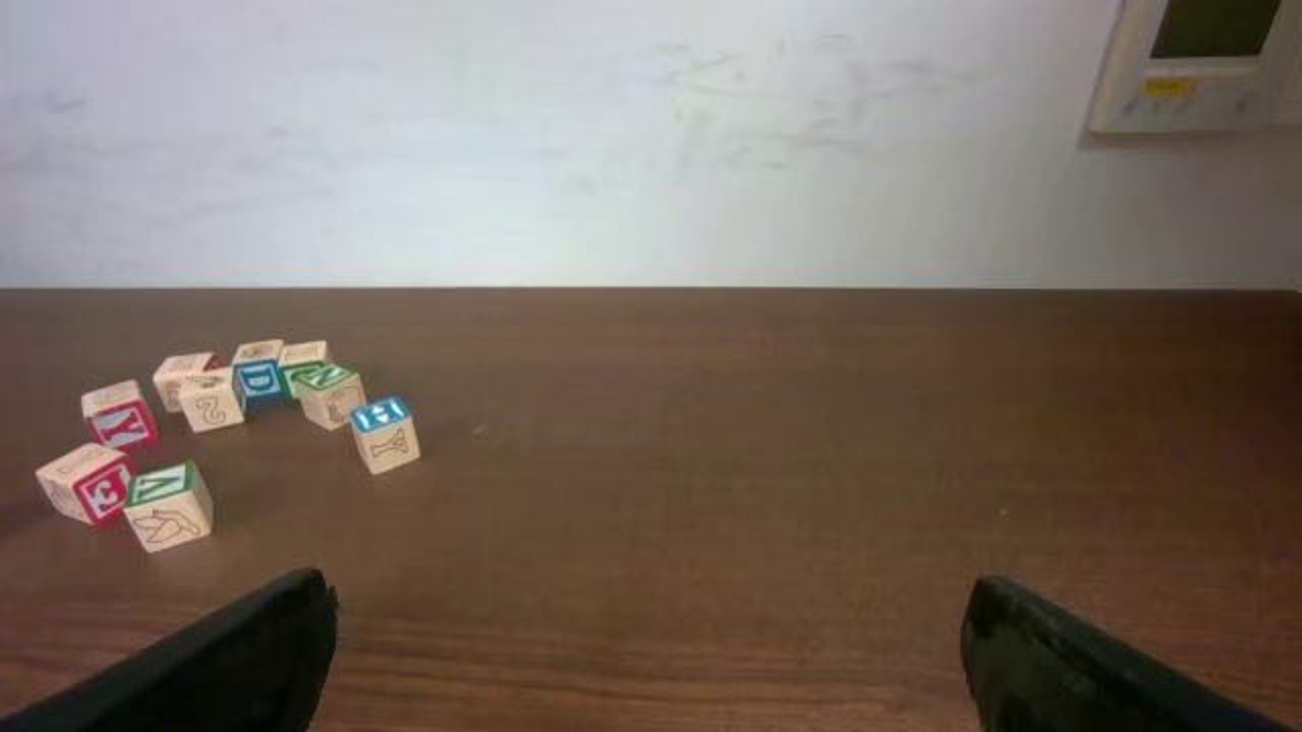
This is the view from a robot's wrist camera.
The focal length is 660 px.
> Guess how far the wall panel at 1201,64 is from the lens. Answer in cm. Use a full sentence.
Measured from the camera, the wall panel at 1201,64 is 50.3 cm away.
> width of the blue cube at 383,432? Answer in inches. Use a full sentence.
Edge to edge, the blue cube at 383,432 spans 1.3 in.
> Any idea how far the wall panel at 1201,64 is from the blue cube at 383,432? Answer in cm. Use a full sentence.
Taking depth into account, the wall panel at 1201,64 and the blue cube at 383,432 are 65.2 cm apart.
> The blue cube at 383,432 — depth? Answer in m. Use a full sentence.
The range from the camera to the blue cube at 383,432 is 0.388 m.
